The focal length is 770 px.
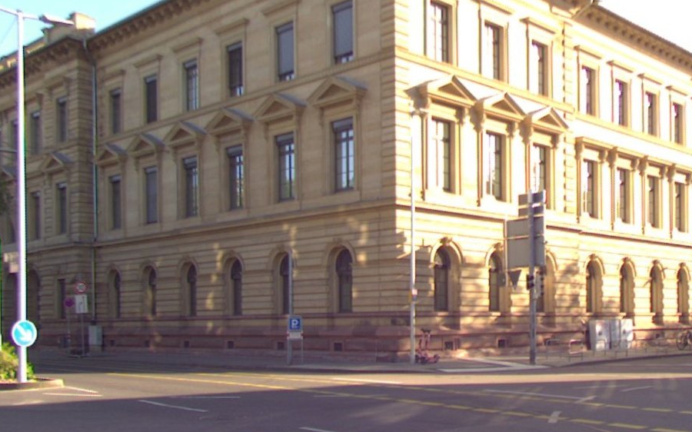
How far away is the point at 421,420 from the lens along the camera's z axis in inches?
434

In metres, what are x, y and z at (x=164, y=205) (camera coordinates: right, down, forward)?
(-8.71, -0.38, 39.24)

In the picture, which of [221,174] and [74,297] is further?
[74,297]

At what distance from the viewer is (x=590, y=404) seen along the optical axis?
12.6 metres

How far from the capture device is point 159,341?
125 feet

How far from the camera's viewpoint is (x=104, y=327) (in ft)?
139

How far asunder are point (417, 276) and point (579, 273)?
10654 millimetres

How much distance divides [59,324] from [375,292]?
23.1m

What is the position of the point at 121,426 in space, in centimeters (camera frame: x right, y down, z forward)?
(-317, 292, 1116)

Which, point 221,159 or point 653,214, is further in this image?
point 653,214

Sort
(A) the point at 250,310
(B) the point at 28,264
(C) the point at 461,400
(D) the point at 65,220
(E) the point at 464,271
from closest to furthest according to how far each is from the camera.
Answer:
(C) the point at 461,400 < (E) the point at 464,271 < (A) the point at 250,310 < (D) the point at 65,220 < (B) the point at 28,264

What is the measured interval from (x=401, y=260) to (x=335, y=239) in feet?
10.4

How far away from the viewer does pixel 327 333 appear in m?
29.6

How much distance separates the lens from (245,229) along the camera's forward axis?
3417cm

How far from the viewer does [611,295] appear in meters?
36.8

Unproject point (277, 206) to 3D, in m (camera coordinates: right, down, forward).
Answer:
(-2.77, -0.34, 32.77)

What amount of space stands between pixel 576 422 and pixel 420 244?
1837cm

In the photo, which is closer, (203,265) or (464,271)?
(464,271)

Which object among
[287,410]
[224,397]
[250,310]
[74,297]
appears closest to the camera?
[287,410]

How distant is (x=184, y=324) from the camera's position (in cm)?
3762

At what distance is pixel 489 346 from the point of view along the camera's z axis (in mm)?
30142

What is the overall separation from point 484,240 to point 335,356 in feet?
24.5

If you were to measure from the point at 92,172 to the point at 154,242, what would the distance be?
748 cm
